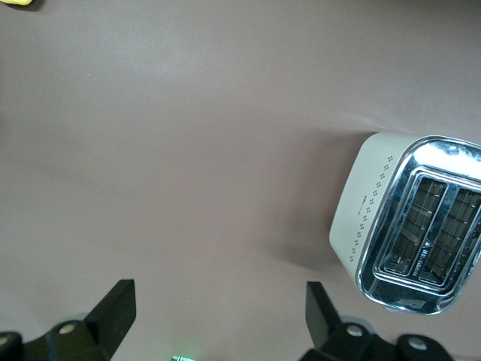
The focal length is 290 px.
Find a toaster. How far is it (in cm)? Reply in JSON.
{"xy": [406, 227], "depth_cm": 42.2}
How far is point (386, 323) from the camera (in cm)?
61.8
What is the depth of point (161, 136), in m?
0.56
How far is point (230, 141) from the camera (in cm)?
55.6
